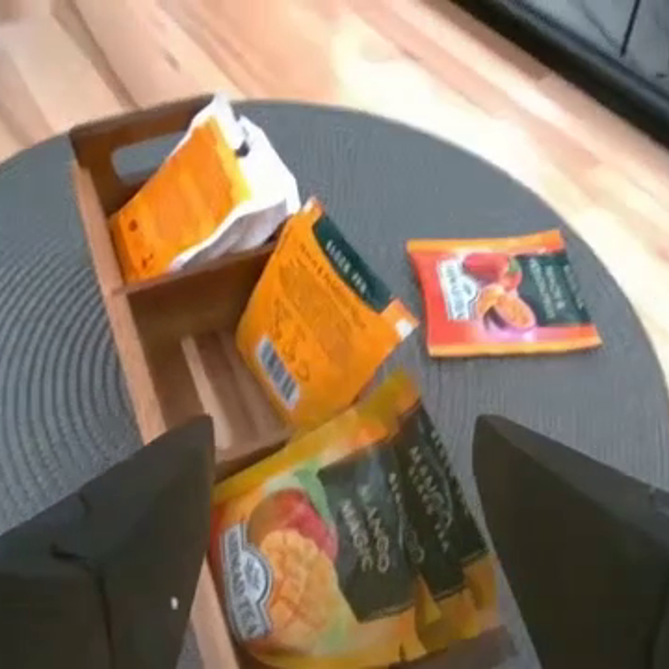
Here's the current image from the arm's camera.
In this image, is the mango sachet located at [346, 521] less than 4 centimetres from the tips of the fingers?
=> no
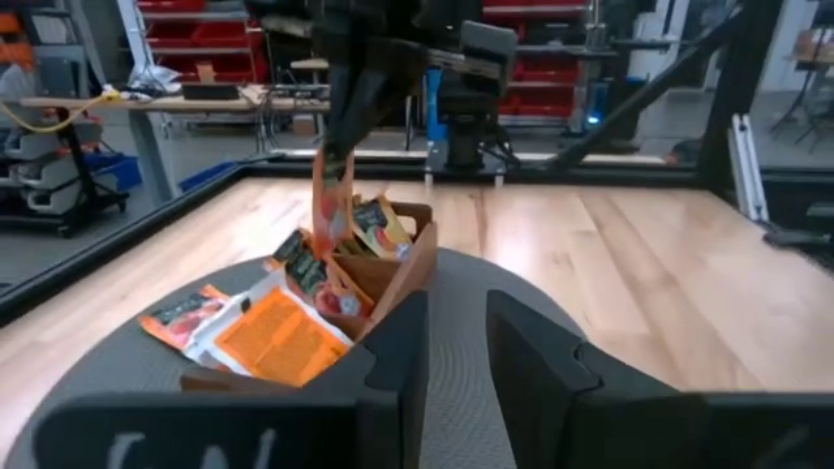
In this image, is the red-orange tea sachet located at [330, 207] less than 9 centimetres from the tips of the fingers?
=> no
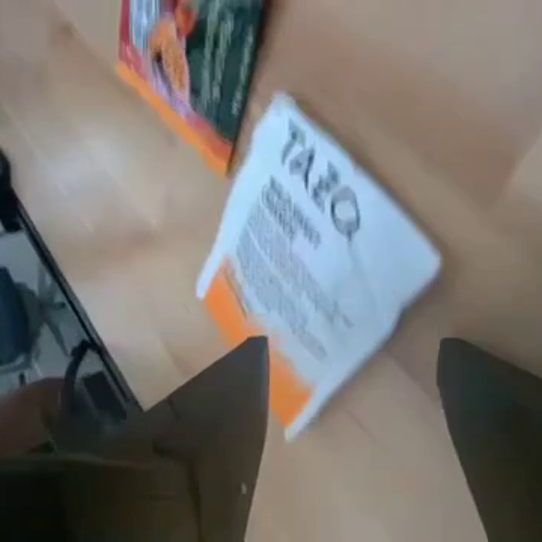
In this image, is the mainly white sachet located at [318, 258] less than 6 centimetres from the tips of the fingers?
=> yes
